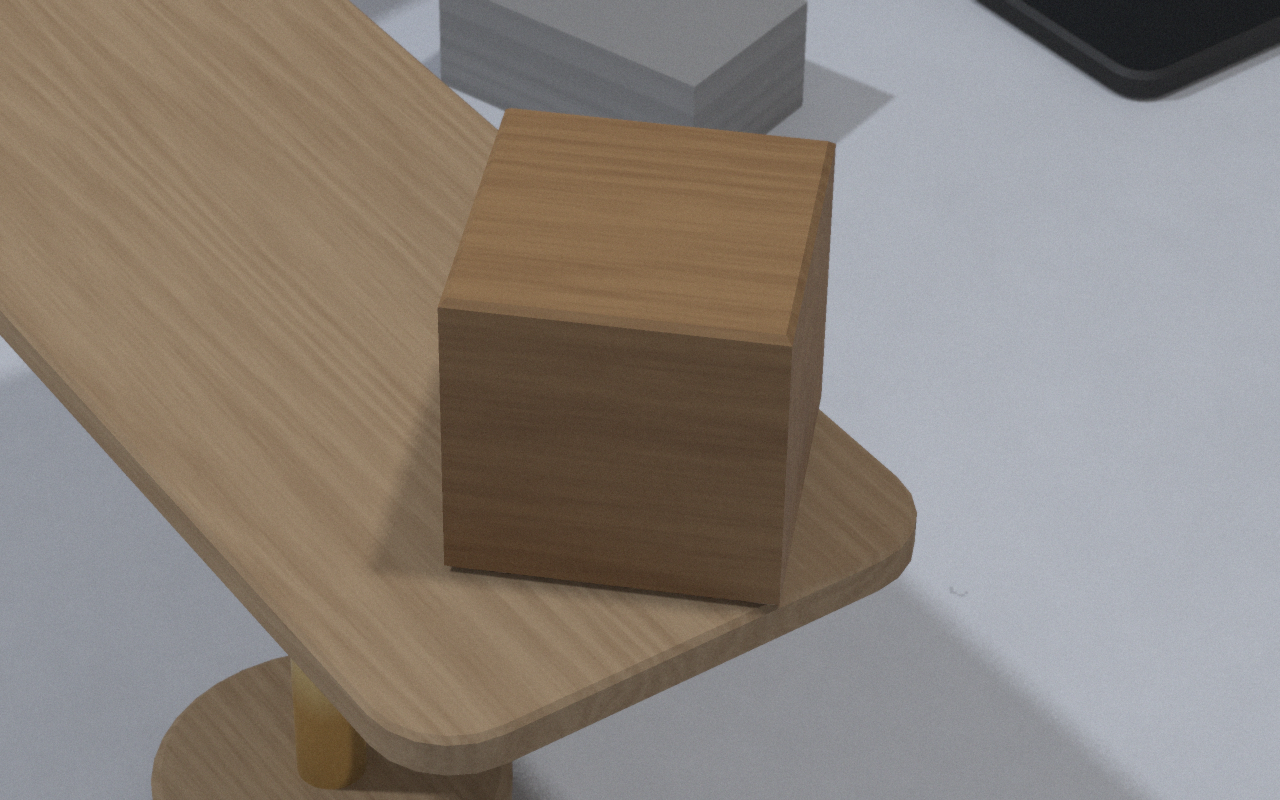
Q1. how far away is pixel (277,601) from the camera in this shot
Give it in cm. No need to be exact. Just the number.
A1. 56

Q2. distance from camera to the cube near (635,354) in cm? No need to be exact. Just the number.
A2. 53

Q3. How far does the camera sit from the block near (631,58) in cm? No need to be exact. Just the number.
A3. 85

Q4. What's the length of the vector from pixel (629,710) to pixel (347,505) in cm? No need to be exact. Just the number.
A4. 16

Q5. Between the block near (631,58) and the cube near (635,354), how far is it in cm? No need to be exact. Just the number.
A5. 33

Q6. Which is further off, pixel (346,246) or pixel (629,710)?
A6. pixel (629,710)

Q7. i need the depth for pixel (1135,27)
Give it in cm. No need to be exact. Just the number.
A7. 90

